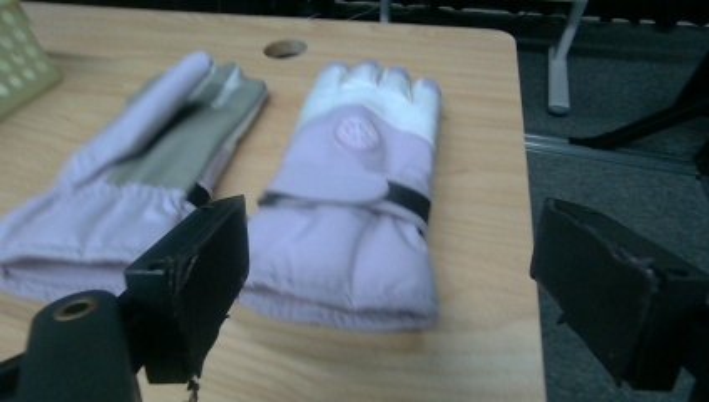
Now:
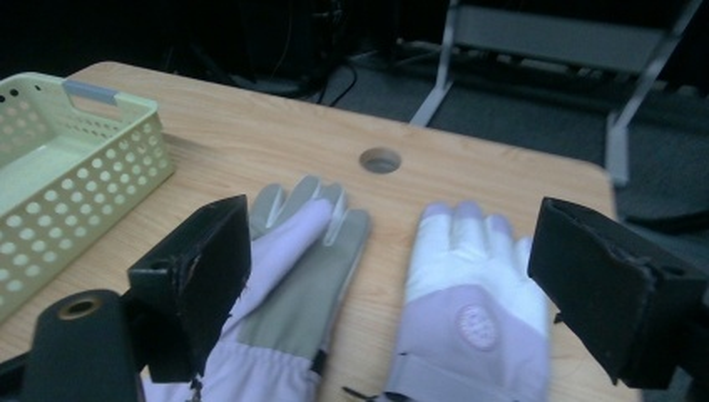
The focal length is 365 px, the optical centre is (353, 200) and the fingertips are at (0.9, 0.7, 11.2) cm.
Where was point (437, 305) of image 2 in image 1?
[319, 125]
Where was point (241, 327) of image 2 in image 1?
[112, 173]
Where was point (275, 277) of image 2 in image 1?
[146, 124]
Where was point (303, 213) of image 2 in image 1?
[178, 66]
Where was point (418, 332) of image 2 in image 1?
[300, 149]
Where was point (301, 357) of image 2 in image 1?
[174, 189]
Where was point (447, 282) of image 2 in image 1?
[330, 106]
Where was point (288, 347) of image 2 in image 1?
[159, 182]
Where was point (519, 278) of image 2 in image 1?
[408, 101]
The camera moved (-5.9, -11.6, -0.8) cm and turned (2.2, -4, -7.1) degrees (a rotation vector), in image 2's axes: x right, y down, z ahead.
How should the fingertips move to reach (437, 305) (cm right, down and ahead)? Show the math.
In image 1: (319, 125)
Lens distortion: small
Without the rotation = (319, 125) rotated by (-2.2, 4, 7.1) degrees = (353, 138)
Shift in y = 138 - 305 = -167 px
Pixels from centre = 138 - 200 = -62 px
Depth = (focal length · move down - pixels from centre · move ahead) / shift = (365 · (-11.6) - (-62) · (-0.8)) / (-167) = (-4234 - 49.6) / (-167) = -4283.6 / (-167) = 25.7 cm
Right of the camera = (x - centre x) · depth / focal length = (437 - 353) · 25.7 / 365 = 5.9 cm
Down from the camera = (y - centre y) · depth / focal length = (305 - 200) · 25.7 / 365 = 7.4 cm
Offset = (right, down, depth) - fingertips = (5.9, 7.4, 25.7) - (0.9, 0.7, 11.2) = (5.0, 6.7, 14.5) cm
Between the fingers? no
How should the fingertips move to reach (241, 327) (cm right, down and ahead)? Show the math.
In image 1: (112, 173)
Lens distortion: small
Without the rotation = (112, 173) rotated by (-2.2, 4, 7.1) degrees = (152, 161)
Shift in y = 161 - 327 = -166 px
Pixels from centre = 161 - 200 = -39 px
Depth = (focal length · move down - pixels from centre · move ahead) / shift = (365 · (-11.6) - (-39) · (-0.8)) / (-166) = (-4234 - 31.2) / (-166) = -4265.2 / (-166) = 25.7 cm
Right of the camera = (x - centre x) · depth / focal length = (241 - 353) · 25.7 / 365 = -7.9 cm
Down from the camera = (y - centre y) · depth / focal length = (327 - 200) · 25.7 / 365 = 8.9 cm
Offset = (right, down, depth) - fingertips = (-7.9, 8.9, 25.7) - (0.9, 0.7, 11.2) = (-8.8, 8.2, 14.5) cm
Between the fingers? no
